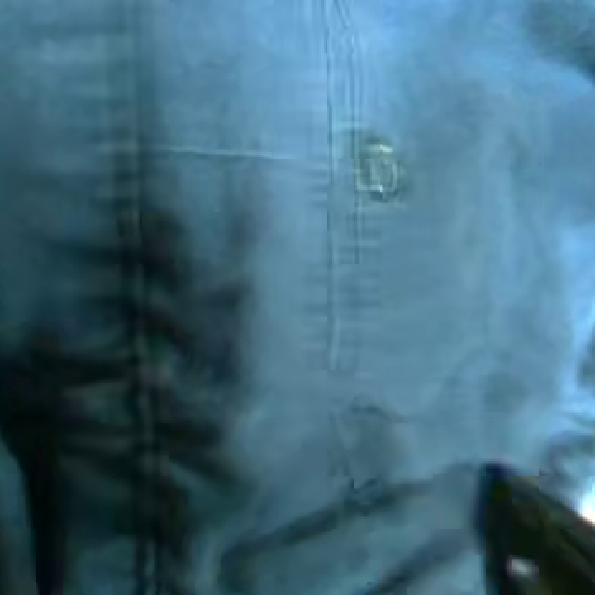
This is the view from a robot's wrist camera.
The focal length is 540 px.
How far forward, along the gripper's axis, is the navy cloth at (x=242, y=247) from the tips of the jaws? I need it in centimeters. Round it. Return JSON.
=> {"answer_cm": 4}
